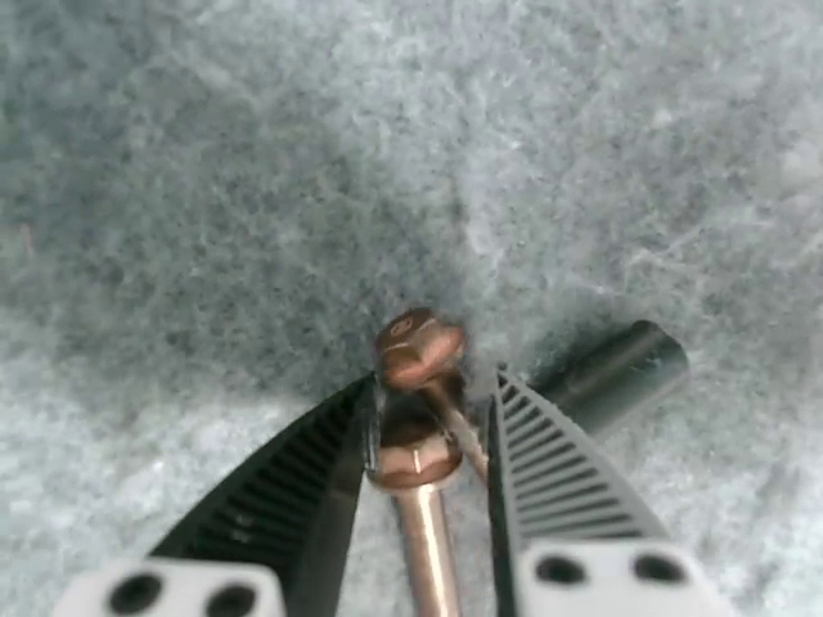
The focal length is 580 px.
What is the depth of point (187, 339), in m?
0.114
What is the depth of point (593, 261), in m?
0.131
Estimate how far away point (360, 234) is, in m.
0.117
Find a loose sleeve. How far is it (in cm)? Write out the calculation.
Pixel: (616, 373)
Edges: (593, 346), (633, 407)
Apparent size = sqrt((633 - 593)^2 + (407 - 346)^2) = 73 px
Physical size ≈ 1.6 cm
Distance = focal length * physical size / apparent size = 580 * 1.6 / 73 = 12.7 cm
